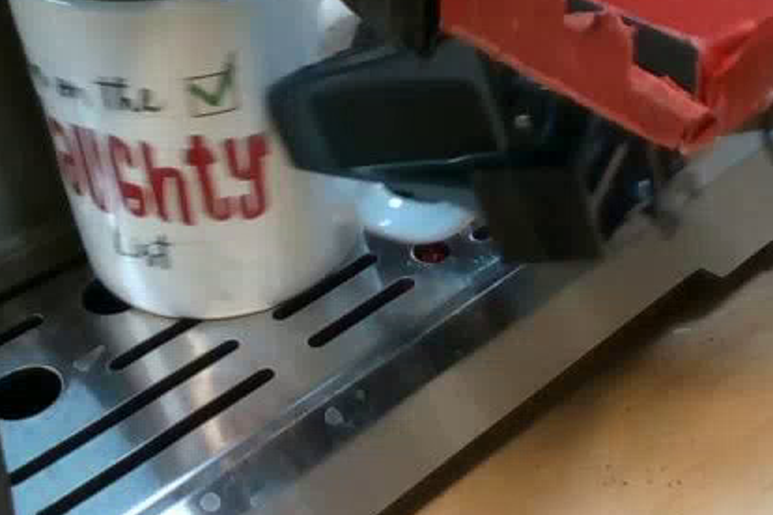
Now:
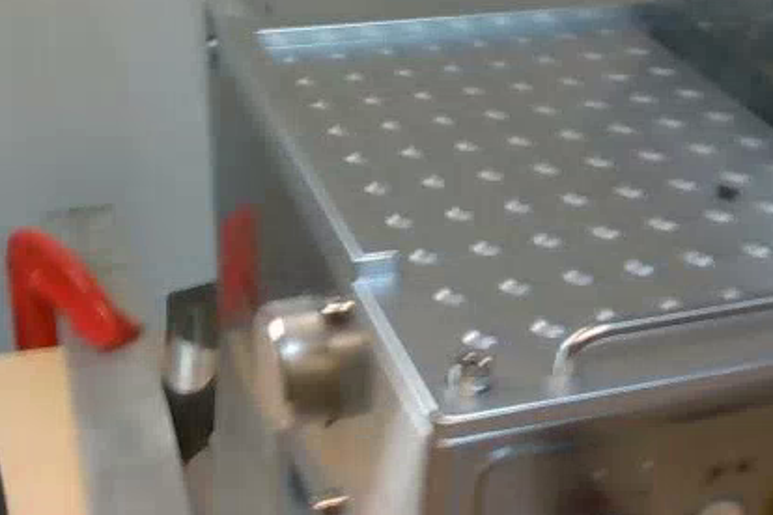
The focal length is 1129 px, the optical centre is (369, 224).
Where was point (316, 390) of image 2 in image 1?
out of view
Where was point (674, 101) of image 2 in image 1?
out of view
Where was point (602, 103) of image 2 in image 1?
out of view
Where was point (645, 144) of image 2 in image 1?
out of view
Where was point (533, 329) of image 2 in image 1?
out of view
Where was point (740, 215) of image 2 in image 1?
out of view
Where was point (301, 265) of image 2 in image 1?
out of view
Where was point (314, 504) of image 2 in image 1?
out of view
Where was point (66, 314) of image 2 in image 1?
out of view
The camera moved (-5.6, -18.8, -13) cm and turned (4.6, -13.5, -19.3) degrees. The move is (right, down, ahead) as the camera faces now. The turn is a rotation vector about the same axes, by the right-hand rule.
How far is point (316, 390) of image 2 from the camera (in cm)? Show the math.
In image 1: out of view, so can't triangulate
Depth by eye ≈ 30.9 cm
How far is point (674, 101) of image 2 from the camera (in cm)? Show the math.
In image 1: out of view, so can't triangulate
Depth by eye ≈ 36.8 cm
